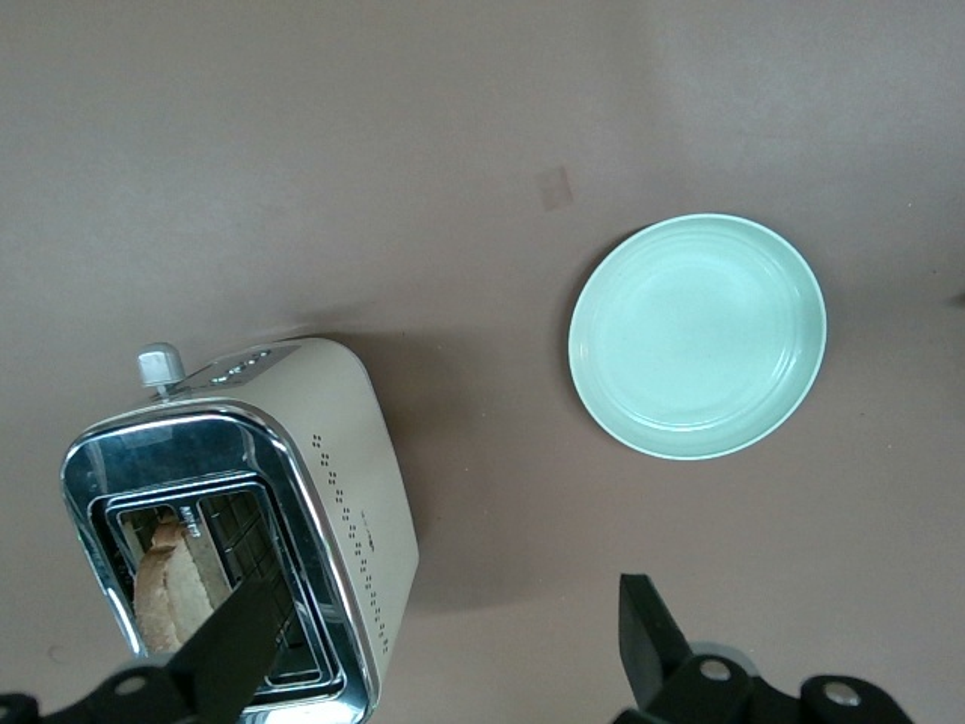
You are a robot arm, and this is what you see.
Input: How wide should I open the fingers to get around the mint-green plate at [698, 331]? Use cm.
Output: The span of the mint-green plate at [698, 331] from edge to edge is 20.0cm.
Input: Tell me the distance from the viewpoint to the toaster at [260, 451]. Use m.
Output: From where the picture was taken, the toaster at [260, 451] is about 0.328m away.
